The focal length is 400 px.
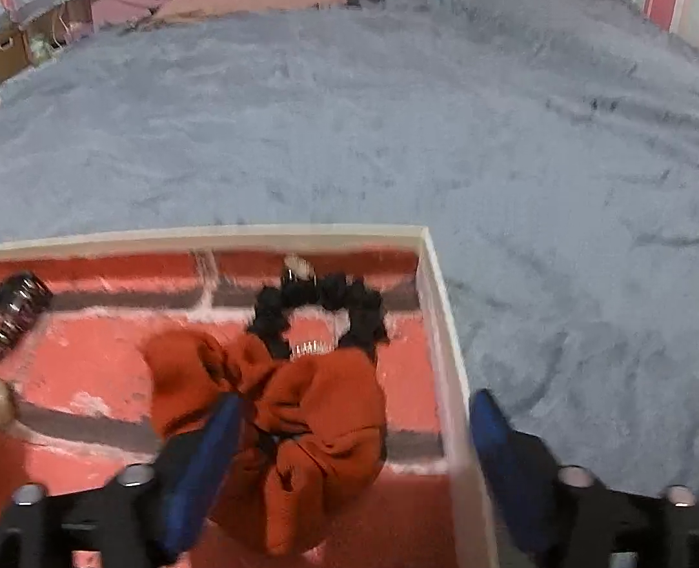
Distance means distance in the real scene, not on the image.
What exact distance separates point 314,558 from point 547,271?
0.207 metres

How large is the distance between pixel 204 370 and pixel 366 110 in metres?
0.351

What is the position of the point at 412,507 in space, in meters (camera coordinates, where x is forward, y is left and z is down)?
(0.138, -0.025, 0.088)

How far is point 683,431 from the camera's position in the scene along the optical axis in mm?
143

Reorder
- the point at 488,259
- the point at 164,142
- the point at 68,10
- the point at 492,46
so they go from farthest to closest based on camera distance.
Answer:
1. the point at 68,10
2. the point at 492,46
3. the point at 164,142
4. the point at 488,259

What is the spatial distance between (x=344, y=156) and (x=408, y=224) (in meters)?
0.098

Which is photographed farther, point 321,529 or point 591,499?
point 321,529

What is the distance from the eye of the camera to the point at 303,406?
0.135 metres

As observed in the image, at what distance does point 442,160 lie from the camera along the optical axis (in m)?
0.325

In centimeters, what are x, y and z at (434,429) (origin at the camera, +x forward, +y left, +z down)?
(16.2, -3.7, 6.3)

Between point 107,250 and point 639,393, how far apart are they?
0.308 m

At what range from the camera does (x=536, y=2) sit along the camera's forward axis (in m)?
0.679

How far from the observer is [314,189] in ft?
0.941

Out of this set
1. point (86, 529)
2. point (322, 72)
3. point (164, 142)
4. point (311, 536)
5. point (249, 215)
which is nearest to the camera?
point (86, 529)

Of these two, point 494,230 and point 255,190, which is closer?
point 494,230

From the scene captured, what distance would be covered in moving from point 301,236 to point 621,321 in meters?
0.193

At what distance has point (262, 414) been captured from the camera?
13.3 centimetres

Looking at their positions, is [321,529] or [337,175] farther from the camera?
[337,175]

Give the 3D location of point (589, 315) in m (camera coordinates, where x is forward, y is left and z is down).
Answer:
(0.204, -0.141, 0.018)

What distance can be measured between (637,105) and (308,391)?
50.7 centimetres

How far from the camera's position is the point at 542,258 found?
0.786ft

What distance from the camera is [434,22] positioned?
33.17 inches

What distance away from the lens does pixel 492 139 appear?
359mm
